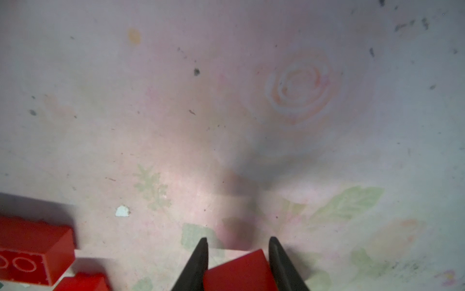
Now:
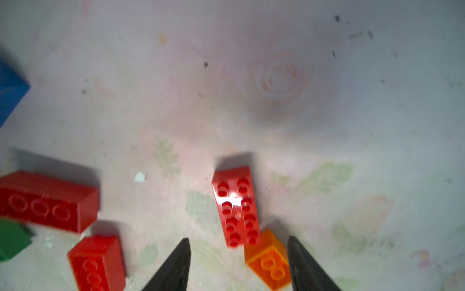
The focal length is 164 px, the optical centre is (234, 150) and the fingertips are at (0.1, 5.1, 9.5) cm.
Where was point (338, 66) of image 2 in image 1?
[376, 68]
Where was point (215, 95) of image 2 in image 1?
[211, 111]
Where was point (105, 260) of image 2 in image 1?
out of view
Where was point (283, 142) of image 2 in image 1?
[299, 165]
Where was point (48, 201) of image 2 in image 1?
[5, 254]
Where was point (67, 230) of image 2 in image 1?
[36, 283]
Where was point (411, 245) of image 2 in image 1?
[437, 267]
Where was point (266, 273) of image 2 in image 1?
out of view
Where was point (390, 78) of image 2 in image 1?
[443, 83]
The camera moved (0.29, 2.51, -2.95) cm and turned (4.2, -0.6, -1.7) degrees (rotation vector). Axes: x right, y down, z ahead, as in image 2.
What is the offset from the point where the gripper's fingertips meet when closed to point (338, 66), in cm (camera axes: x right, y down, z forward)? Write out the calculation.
Same point in image 1: (376, 68)
Lens distortion: small
Corrected for the turn = (376, 68) rotated by (-4.2, 0.6, 1.7) degrees = (377, 86)
Parallax in x = 377 − 338 = 39 px
Pixels from centre = 377 − 234 = 143 px
Depth = (focal length × move right − pixels from centre × move ahead) / parallax = (164 × 0.29 − 143 × (-2.95)) / 39 = (47.56 − (-421.85)) / 39 = 469.41 / 39 = 12.0 cm
Right of the camera ≈ 7.5 cm
Down from the camera ≈ -5.8 cm
Offset = (right, down, depth) − fingertips = (7.5, -5.8, 12.0) − (0.1, 5.1, 9.5) = (7.4, -10.9, 2.5) cm
Between the fingers? no
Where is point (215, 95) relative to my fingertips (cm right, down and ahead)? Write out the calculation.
Same point in image 1: (211, 111)
Lens distortion: small
Corrected for the turn = (211, 111) rotated by (-4.2, 0.6, 1.7) degrees = (214, 123)
Parallax in y = 123 − 95 = 28 px
Pixels from centre = 123 − 150 = -27 px
Depth = (focal length × move down − pixels from centre × move ahead) / parallax = (164 × 2.51 − (-27) × (-2.95)) / 28 = (411.64 − 79.65) / 28 = 331.99 / 28 = 11.9 cm
Right of the camera ≈ -1.4 cm
Down from the camera ≈ -3.8 cm
Offset = (right, down, depth) − fingertips = (-1.4, -3.8, 11.9) − (0.1, 5.1, 9.5) = (-1.5, -8.9, 2.4) cm
Between the fingers? no
